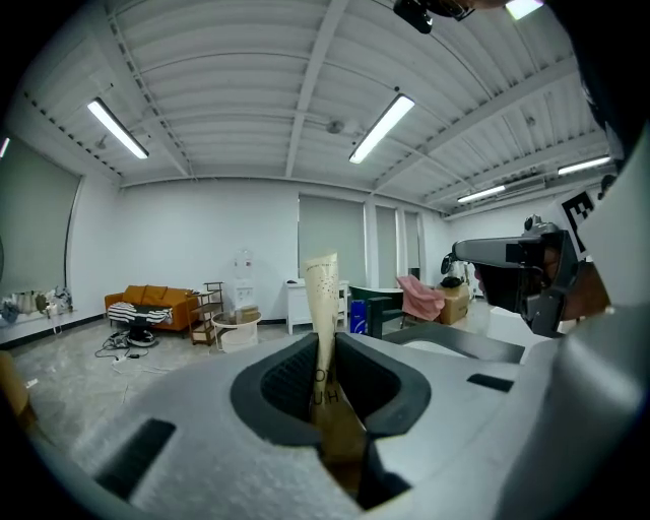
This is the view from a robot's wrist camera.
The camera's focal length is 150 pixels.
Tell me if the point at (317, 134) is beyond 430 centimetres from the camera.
Nope
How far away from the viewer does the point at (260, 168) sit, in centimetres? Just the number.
246.7
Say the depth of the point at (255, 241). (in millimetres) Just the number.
2630
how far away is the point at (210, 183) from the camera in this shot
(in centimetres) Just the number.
236.3
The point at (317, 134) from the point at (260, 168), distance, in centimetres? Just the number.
126.9
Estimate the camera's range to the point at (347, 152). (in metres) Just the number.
2.221
